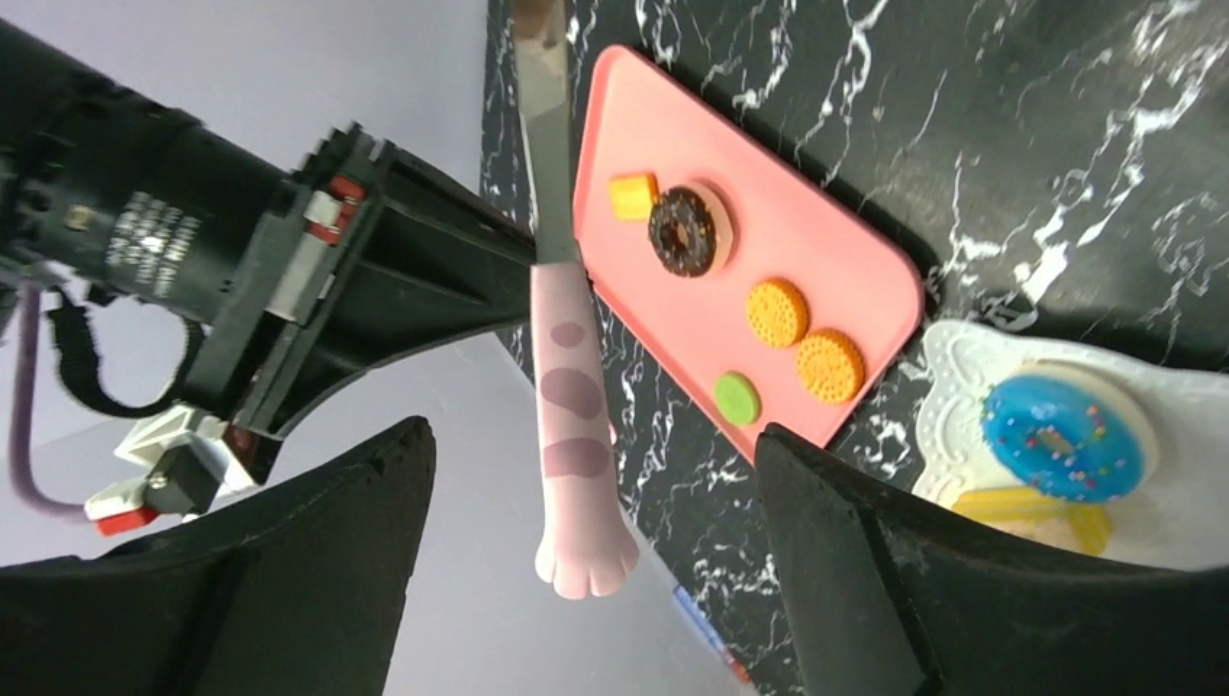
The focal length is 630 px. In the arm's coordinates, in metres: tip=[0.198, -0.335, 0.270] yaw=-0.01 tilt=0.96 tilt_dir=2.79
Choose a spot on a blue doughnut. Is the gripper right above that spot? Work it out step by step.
Blue doughnut: at (1064, 442)
Spot straight below the gripper: (1057, 202)
Error right in the image ~ 0.051 m
Error up in the image ~ -0.089 m
Image right, in the arm's axes = (cos(yaw), sin(yaw)) = (cos(-0.01), sin(-0.01)) = (1.000, -0.010)
Image up, in the arm's axes = (-sin(yaw), cos(yaw)) = (0.010, 1.000)
Move = error right * image right + error up * image up = 0.051 * (1.000, -0.010) + (-0.089) * (0.010, 1.000) = (0.050, -0.090) m
Goal = tip + move = (0.198, -0.335) + (0.050, -0.090) = (0.248, -0.425) m
Length of the move = sqrt(0.050**2 + (-0.090)**2) = 0.103 m
Lined up (within 0.02 m)? 0.103 >= 0.02, so no
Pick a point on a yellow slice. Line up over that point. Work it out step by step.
Yellow slice: at (778, 318)
Spot straight below the gripper: (1057, 202)
Error right in the image ~ -0.126 m
Error up in the image ~ -0.117 m
Image right, in the arm's axes = (cos(yaw), sin(yaw)) = (cos(-0.01), sin(-0.01)) = (1.000, -0.010)
Image up, in the arm's axes = (-sin(yaw), cos(yaw)) = (0.010, 1.000)
Move = error right * image right + error up * image up = -0.126 * (1.000, -0.010) + (-0.117) * (0.010, 1.000) = (-0.127, -0.116) m
Goal = tip + move = (0.198, -0.335) + (-0.127, -0.116) = (0.071, -0.451) m
Length of the move = sqrt((-0.127)**2 + (-0.116)**2) = 0.172 m
Lined up before moving (within 0.02 m)? 0.172 >= 0.02, so no
